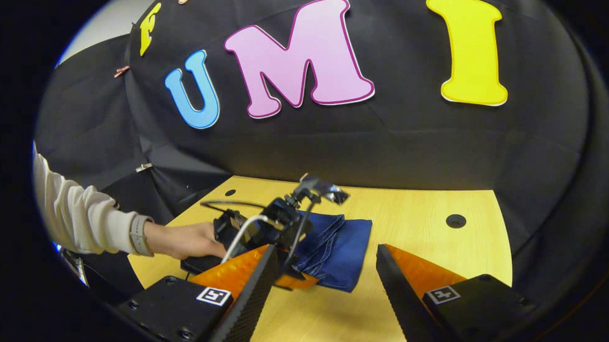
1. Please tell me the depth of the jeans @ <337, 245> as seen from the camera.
42 cm
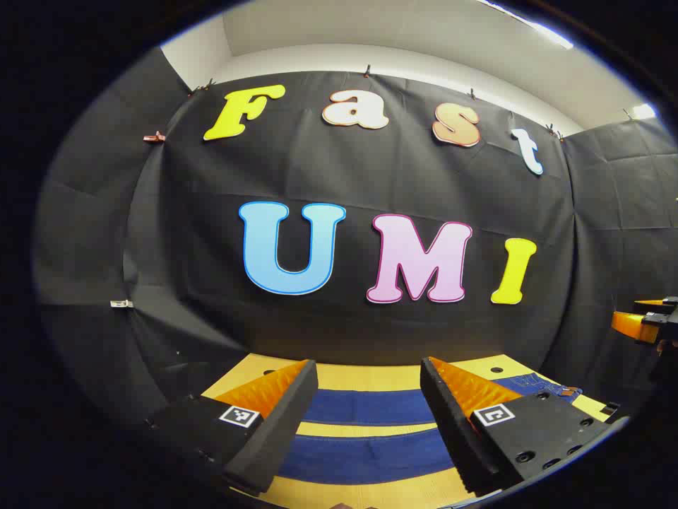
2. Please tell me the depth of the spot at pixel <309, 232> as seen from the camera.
67 cm
